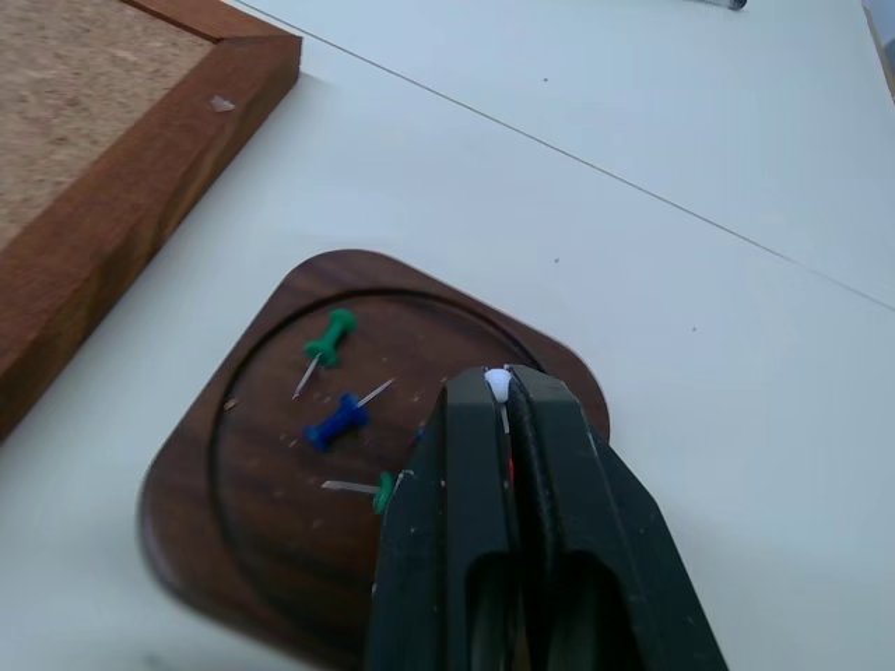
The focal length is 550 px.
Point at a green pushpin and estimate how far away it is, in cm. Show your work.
Position in the image: (343, 322)
Opposite edges: (297, 386), (353, 314)
Size in the image = sqrt((353 - 297)^2 + (386 - 314)^2) = 91 px
True size: about 2.2 cm
Distance from the camera = focal length * true size / size in the image = 550 * 2.2 / 91 = 13.3 cm
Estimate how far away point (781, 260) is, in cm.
22.0
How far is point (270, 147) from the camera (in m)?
0.168
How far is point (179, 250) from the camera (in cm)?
14.1
